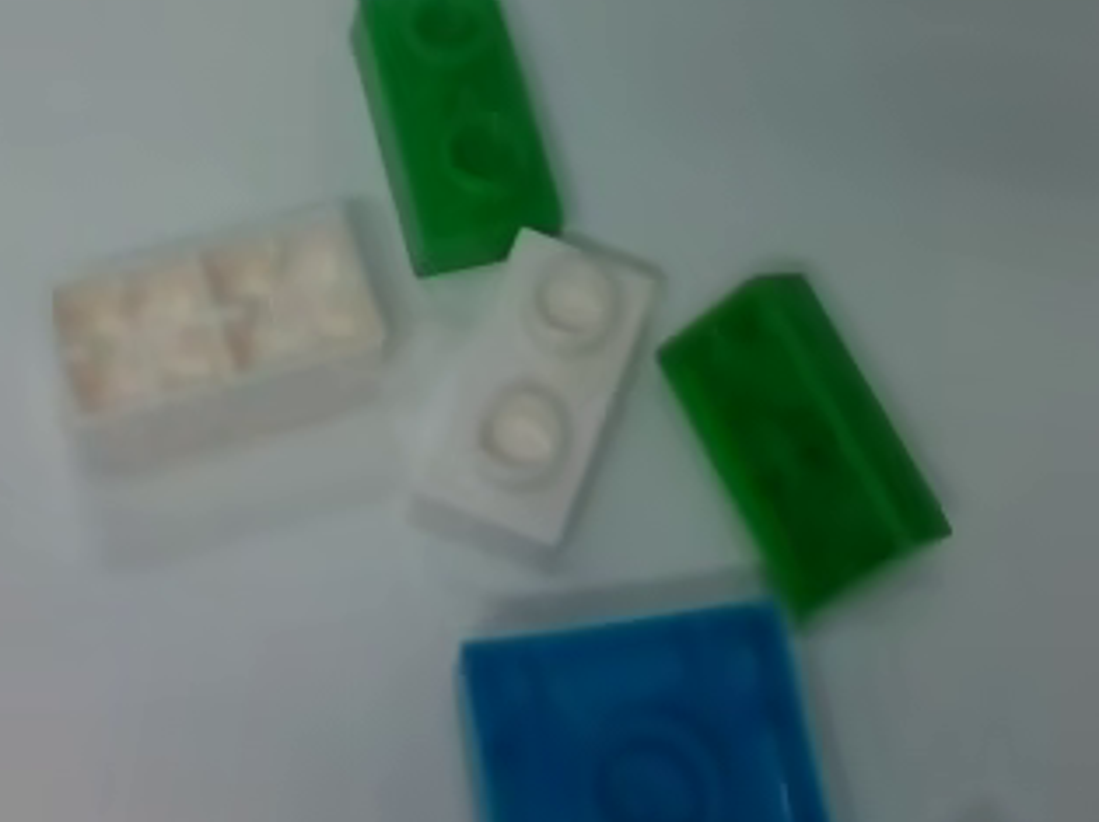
- Which edge of the image, right or left, should be trimmed inward to remove the white block @ <239, 334> while keeping the green block @ <449, 99>?
A: right
B: left
- B
- Looking from the camera, where would a wedge on the green block @ <449, 99> stop it from drifting sideways into the white block @ <239, 334>, right or left?
A: left
B: right
- A
